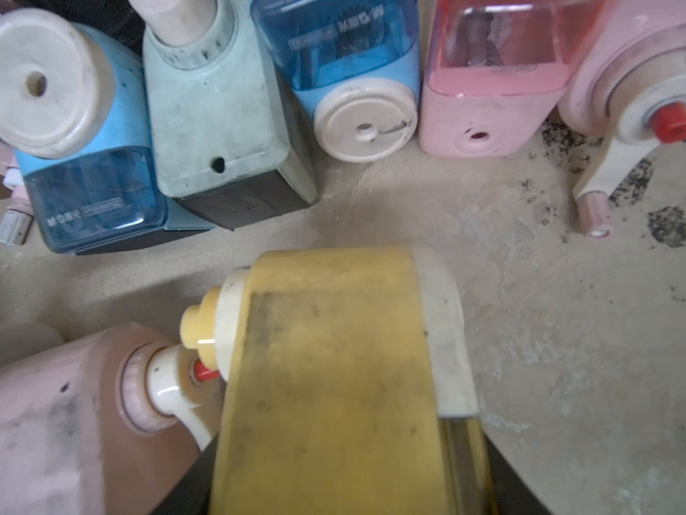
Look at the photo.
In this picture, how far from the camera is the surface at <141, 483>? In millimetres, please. 109 millimetres
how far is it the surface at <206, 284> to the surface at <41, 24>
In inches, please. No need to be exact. 4 inches
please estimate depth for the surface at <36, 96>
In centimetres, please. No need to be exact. 11 centimetres
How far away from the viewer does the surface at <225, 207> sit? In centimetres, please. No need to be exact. 13 centimetres
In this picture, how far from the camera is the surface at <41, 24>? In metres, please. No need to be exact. 0.10 metres
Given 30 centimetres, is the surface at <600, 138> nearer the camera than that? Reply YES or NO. YES
